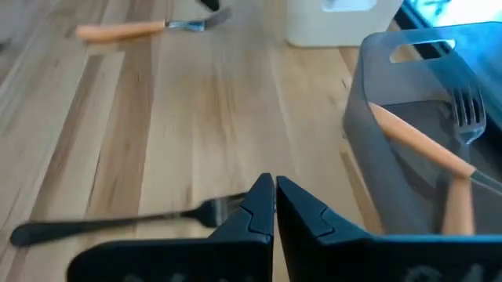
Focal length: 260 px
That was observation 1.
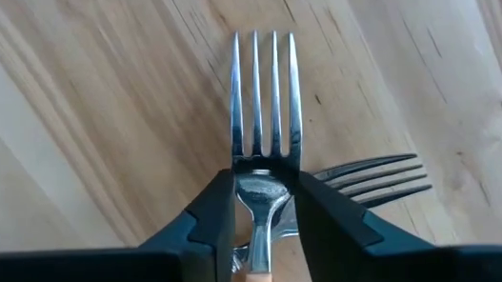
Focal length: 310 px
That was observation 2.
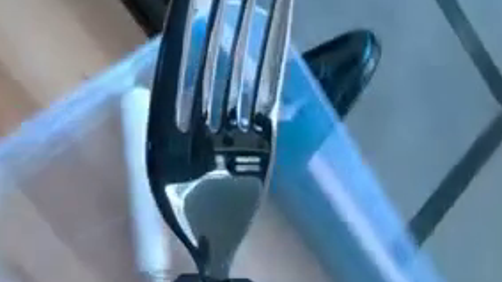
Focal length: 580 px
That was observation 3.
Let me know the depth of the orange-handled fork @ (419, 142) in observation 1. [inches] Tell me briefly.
Maybe 8.0in.

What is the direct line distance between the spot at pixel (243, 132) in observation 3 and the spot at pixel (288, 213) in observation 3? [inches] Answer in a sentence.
They're about 8.1in apart.

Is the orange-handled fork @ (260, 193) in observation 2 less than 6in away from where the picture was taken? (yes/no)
yes

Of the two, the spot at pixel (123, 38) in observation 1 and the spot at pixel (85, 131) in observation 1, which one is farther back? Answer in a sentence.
That's the spot at pixel (123, 38) in observation 1.

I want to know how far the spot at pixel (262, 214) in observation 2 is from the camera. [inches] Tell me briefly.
4.4in from the camera.

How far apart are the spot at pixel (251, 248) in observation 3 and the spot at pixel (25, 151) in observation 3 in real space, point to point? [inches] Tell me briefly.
Somewhere around 4.8in.

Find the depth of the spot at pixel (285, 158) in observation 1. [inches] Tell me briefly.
9.2in from the camera.

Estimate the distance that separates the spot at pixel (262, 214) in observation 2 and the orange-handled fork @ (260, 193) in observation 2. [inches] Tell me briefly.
roughly 0.3in

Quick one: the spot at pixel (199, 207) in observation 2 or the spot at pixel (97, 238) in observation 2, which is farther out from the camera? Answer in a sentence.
The spot at pixel (97, 238) in observation 2 is deeper.

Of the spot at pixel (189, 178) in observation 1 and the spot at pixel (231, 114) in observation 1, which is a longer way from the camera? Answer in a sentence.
The spot at pixel (231, 114) in observation 1 is further away.

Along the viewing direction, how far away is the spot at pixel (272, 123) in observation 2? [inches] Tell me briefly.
Looks like 4.5in.

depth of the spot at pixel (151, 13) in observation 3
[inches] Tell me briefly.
Maybe 11.0in.

